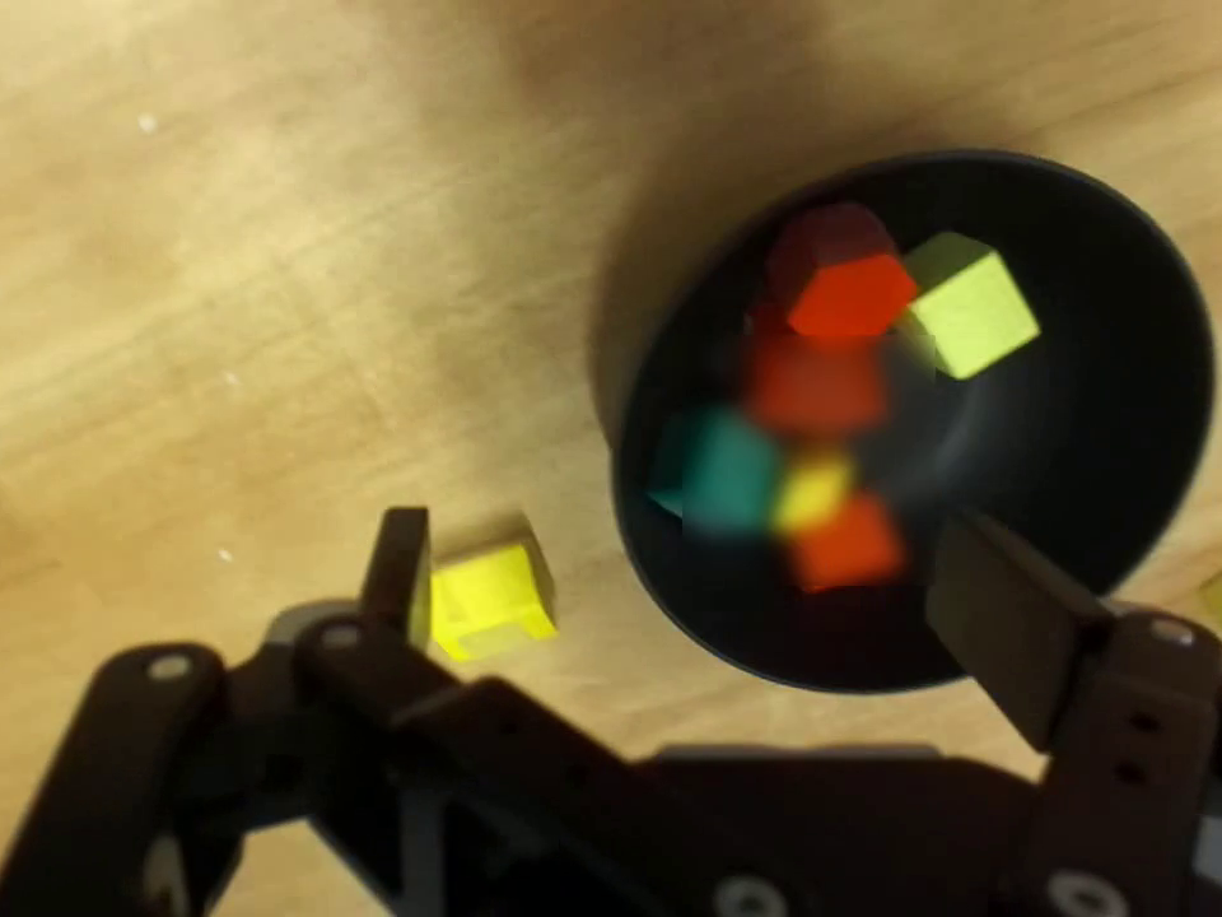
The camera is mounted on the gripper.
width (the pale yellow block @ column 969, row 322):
36 millimeters
